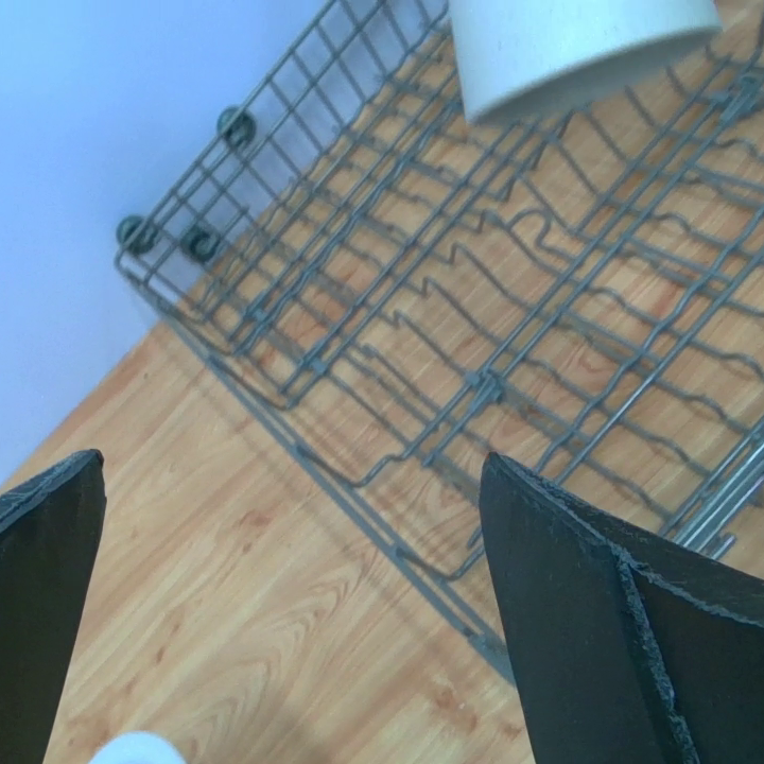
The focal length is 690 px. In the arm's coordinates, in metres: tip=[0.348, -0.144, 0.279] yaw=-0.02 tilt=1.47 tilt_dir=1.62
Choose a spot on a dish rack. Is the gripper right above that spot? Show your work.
Dish rack: at (604, 290)
Going straight down, the gripper lands at: (583, 676)
Offset right in the picture ≈ 0.060 m
Offset up in the picture ≈ 0.213 m
Picture right, in the arm's axes = (cos(yaw), sin(yaw)) = (cos(-0.02), sin(-0.02)) = (1.000, -0.020)
Picture up, in the arm's axes = (-sin(yaw), cos(yaw)) = (0.020, 1.000)
Move = offset right × picture right + offset up × picture up = 0.060 × (1.000, -0.020) + 0.213 × (0.020, 1.000) = (0.064, 0.212) m
New position = tip + move = (0.348, -0.144) + (0.064, 0.212) = (0.412, 0.068) m
Distance to move = √(0.064² + 0.212²) = 0.221 m
Lined up (within 0.02 m)? 0.221 ≥ 0.02, so no
